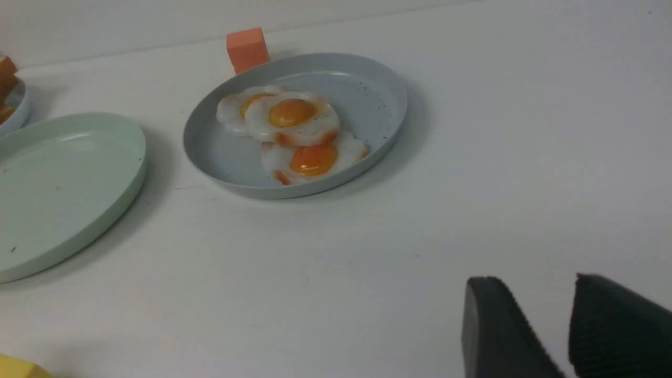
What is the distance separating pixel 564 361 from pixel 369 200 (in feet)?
0.504

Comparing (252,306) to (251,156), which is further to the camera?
(251,156)

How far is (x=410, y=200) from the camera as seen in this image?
1.056ft

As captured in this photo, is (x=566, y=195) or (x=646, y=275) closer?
(x=646, y=275)

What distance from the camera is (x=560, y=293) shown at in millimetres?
253

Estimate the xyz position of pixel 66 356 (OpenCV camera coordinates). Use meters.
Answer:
(-0.163, 0.093, 0.279)

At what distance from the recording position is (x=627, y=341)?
0.084 metres

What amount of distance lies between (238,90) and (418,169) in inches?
7.82

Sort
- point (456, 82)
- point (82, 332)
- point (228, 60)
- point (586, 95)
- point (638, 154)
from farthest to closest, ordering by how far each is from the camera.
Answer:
point (228, 60) > point (456, 82) > point (586, 95) > point (638, 154) > point (82, 332)

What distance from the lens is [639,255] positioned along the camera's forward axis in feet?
0.856

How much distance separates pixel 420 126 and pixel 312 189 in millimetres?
108

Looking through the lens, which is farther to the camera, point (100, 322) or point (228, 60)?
point (228, 60)

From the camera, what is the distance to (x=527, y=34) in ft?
1.483

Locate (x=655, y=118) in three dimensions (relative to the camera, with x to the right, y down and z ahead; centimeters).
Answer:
(21.8, -5.6, 33.7)

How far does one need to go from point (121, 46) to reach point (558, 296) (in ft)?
1.780

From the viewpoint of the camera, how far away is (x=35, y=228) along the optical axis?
36.2cm

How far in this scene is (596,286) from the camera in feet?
0.325

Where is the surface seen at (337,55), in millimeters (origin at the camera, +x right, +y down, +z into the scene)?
(-8, -134, 447)

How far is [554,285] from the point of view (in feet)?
0.844

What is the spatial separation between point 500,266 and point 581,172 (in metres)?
0.095

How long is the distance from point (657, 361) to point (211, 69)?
1.631ft

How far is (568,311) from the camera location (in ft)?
0.805

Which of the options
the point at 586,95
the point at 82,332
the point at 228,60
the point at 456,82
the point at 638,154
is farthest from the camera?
the point at 228,60
